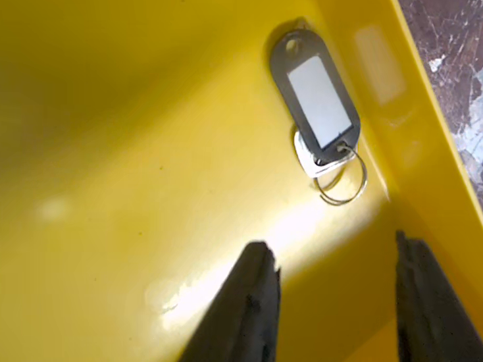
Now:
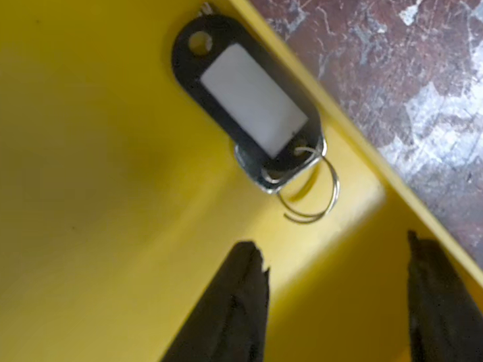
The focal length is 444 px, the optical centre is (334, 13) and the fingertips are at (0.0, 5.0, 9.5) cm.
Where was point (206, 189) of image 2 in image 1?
[264, 163]
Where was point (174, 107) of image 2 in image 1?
[262, 91]
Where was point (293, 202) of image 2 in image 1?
[327, 187]
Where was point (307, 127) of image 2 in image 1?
[350, 131]
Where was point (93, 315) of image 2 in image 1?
[155, 246]
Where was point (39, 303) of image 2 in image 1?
[117, 225]
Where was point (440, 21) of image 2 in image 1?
[454, 75]
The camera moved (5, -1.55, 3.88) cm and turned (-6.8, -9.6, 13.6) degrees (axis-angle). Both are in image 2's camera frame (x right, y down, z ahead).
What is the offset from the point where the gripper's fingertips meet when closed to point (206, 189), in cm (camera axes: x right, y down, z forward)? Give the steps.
Same point in image 1: (264, 163)
Lens distortion: small
Without the rotation = (264, 163) rotated by (6.8, 9.6, -13.6) degrees = (369, 109)
Disparity in x = 369 − 206 = 163 px
Pixels from centre = 369 − 334 = 35 px
Depth = (focal length × move right − pixels from centre × move ahead) / disparity = (444 × 5 − 35 × 3.88) / 163 = (2220 − 135.8) / 163 = 2084.2 / 163 = 12.8 cm
Right of the camera ≈ -3.7 cm
Down from the camera ≈ 4.8 cm
From the fingertips = (right, down, depth) − fingertips = (-3.7, 4.8, 12.8) − (0.0, 5.0, 9.5) = (-3.7, -0.2, 3.3) cm
If I closed now, would that point be between the fingertips? no
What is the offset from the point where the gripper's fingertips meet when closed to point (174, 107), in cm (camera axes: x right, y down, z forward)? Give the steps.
Same point in image 1: (262, 91)
Lens distortion: small
Without the rotation = (262, 91) rotated by (6.8, 9.6, -13.6) degrees = (351, 43)
Disparity in x = 351 − 174 = 177 px
Pixels from centre = 351 − 334 = 17 px
Depth = (focal length × move right − pixels from centre × move ahead) / disparity = (444 × 5 − 17 × 3.88) / 177 = (2220 − 65.96) / 177 = 2154.04 / 177 = 12.2 cm
Right of the camera ≈ -4.4 cm
Down from the camera ≈ 2.4 cm
From the fingertips = (right, down, depth) − fingertips = (-4.4, 2.4, 12.2) − (0.0, 5.0, 9.5) = (-4.4, -2.6, 2.7) cm
If I closed now, would that point be between the fingertips? no
